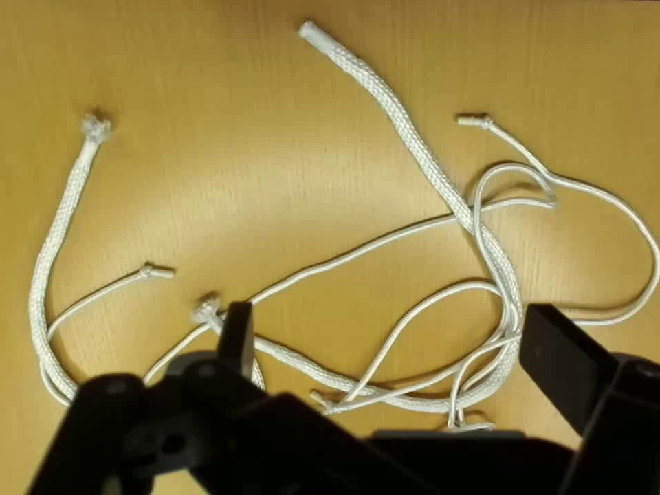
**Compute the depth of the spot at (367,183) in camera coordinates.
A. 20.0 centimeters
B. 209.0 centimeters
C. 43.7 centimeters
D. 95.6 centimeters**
C

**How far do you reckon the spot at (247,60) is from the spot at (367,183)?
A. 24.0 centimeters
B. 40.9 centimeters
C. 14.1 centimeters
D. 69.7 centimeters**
C

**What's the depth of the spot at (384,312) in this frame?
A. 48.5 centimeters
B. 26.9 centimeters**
A

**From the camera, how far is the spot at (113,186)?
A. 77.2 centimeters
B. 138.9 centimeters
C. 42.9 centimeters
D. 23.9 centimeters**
C

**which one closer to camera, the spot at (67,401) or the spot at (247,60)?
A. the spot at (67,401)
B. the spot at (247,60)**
B

